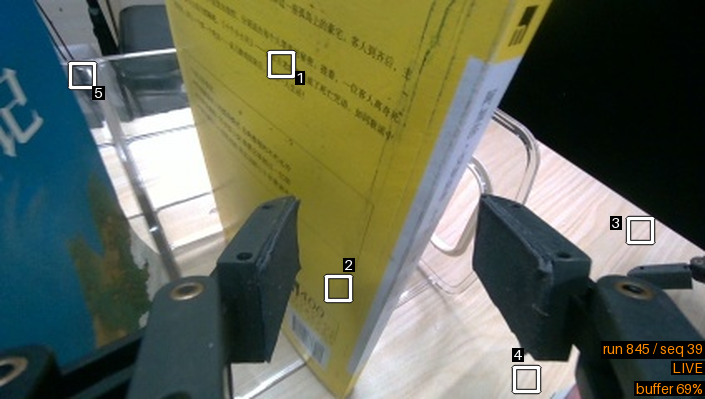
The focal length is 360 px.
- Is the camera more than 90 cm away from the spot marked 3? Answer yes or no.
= no
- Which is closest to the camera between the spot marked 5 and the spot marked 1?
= spot marked 1
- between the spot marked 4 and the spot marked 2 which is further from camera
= spot marked 4
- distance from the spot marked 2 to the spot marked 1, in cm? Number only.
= 9.2
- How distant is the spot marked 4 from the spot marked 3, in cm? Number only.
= 24.4
